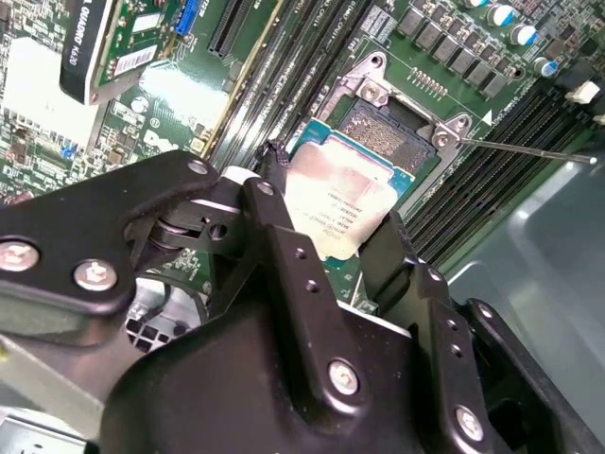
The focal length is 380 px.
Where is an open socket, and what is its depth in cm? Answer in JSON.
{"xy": [393, 128], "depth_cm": 19.6}
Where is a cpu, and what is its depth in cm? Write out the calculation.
Position in the image: (342, 190)
Opposite edges: (287, 169), (378, 224)
Apparent size = √((378 − 287)² + (224 − 169)²) = 106 px
Actual size ≈ 4.3 cm
Depth = focal length × actual size ÷ apparent size = 380 × 4.3 ÷ 106 = 15.4 cm
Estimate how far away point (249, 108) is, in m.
0.194
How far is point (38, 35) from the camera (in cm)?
18.1
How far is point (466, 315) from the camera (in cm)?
11.7
